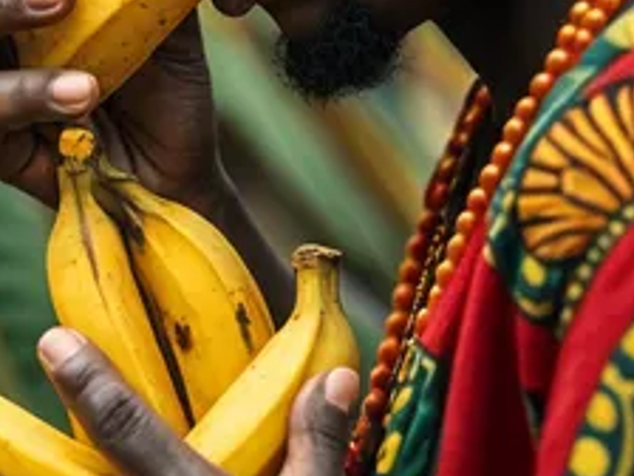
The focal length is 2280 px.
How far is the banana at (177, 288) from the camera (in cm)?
239.3
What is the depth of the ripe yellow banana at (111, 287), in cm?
233.8
